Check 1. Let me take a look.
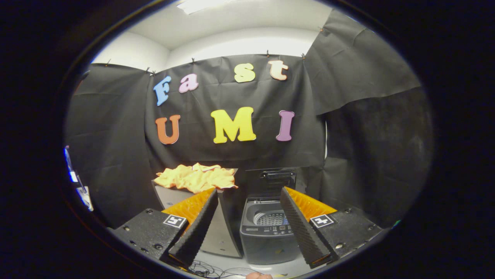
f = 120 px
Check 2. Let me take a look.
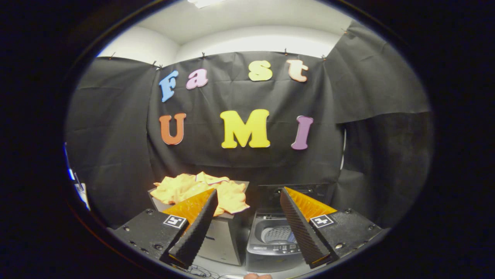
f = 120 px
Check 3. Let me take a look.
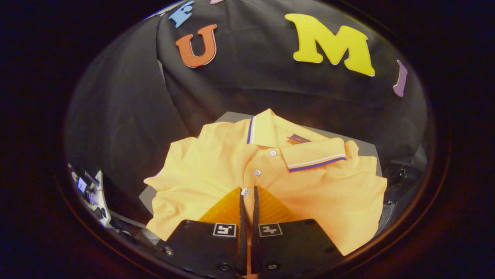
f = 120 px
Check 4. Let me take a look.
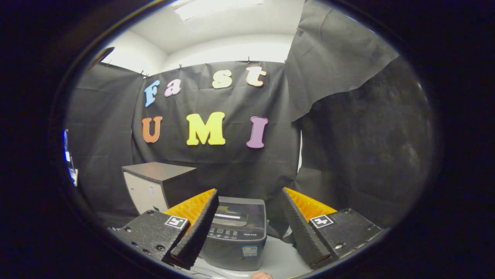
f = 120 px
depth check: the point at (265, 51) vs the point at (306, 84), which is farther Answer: point at (265, 51)
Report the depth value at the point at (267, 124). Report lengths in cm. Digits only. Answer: 105.1
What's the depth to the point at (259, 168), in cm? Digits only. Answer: 106.7
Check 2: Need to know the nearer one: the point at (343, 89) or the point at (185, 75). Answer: point at (343, 89)
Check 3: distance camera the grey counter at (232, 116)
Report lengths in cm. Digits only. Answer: 26.9
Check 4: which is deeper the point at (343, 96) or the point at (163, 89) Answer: point at (163, 89)
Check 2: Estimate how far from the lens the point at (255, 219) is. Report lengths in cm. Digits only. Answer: 53.1
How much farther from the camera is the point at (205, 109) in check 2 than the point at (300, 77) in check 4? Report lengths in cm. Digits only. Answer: 24.9
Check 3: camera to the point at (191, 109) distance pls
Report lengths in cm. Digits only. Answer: 76.5
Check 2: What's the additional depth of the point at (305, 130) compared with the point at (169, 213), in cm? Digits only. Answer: 81.5
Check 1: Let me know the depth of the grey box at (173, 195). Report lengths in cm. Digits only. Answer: 39.6
